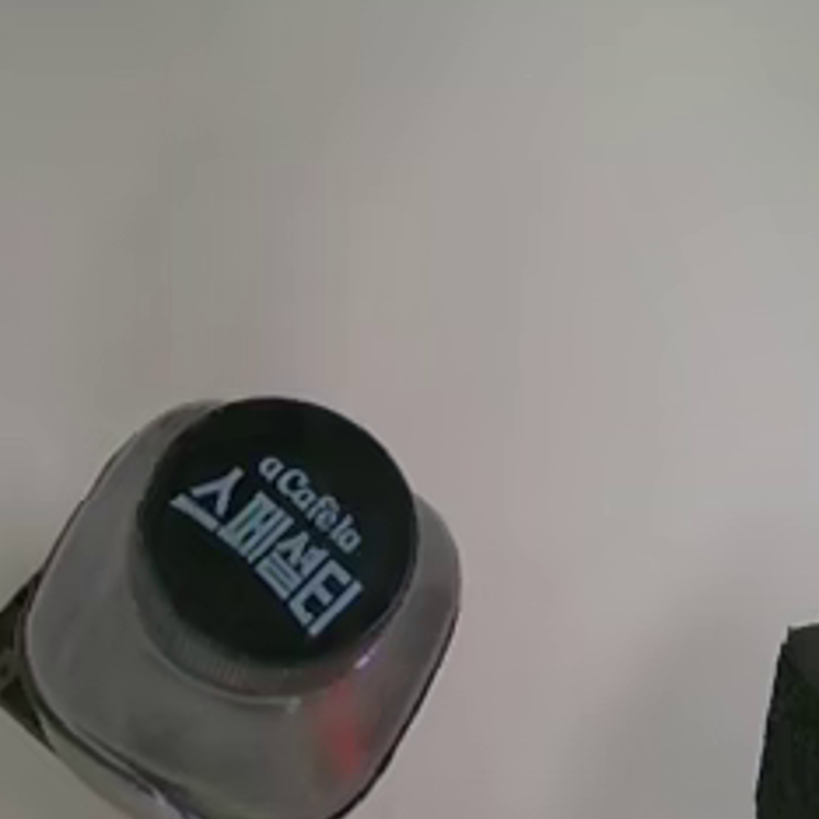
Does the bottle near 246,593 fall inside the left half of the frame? yes
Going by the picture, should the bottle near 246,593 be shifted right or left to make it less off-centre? right
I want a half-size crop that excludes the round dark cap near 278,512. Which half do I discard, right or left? left
